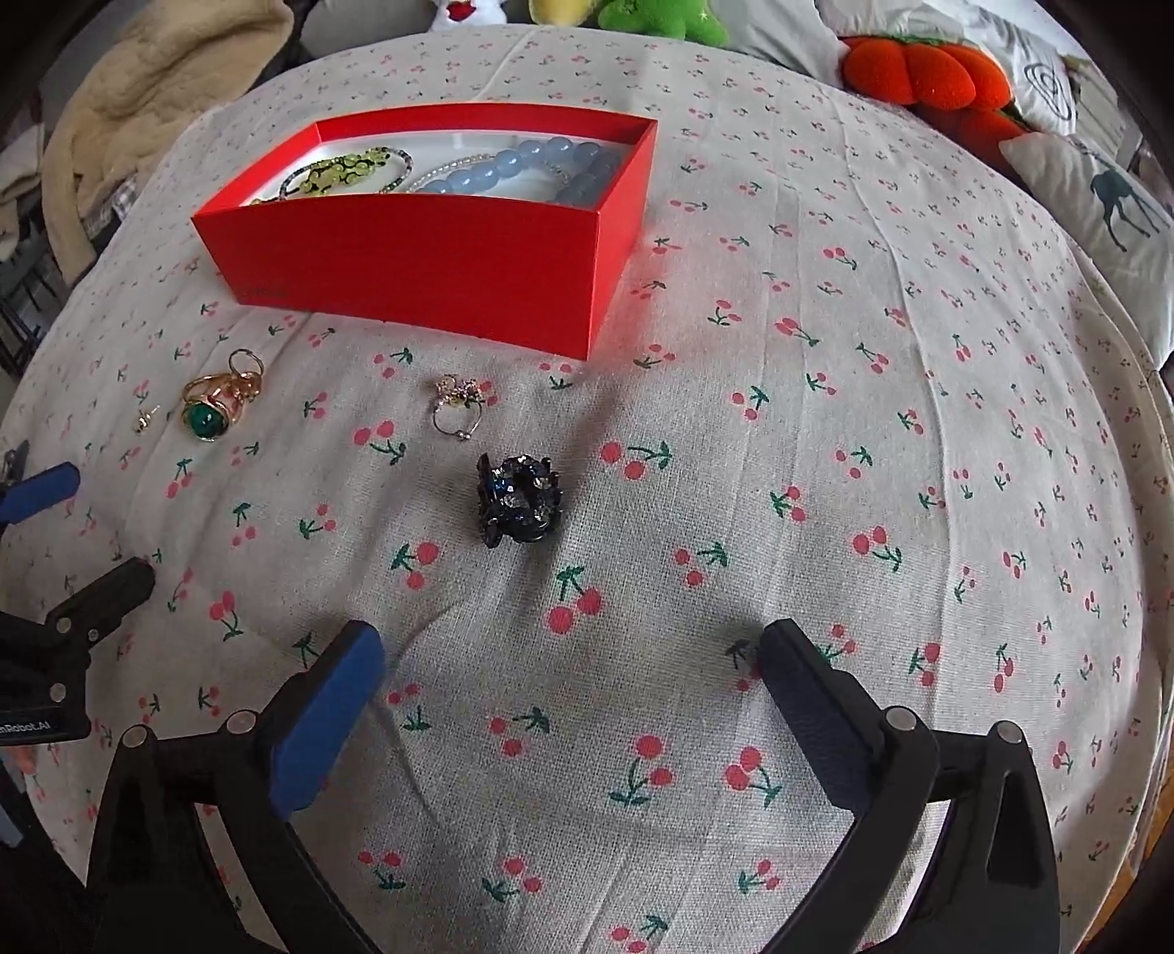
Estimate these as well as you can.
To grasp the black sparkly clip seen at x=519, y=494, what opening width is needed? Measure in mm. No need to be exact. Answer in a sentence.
The true width of the black sparkly clip seen at x=519, y=494 is 20 mm.
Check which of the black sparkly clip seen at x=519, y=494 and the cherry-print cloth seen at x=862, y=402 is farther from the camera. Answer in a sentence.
Measured from the camera, the farther of the black sparkly clip seen at x=519, y=494 and the cherry-print cloth seen at x=862, y=402 is the cherry-print cloth.
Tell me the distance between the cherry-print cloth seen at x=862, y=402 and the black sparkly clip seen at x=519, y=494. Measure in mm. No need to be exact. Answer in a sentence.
Measured point to point, the cherry-print cloth seen at x=862, y=402 and the black sparkly clip seen at x=519, y=494 are 121 mm apart.
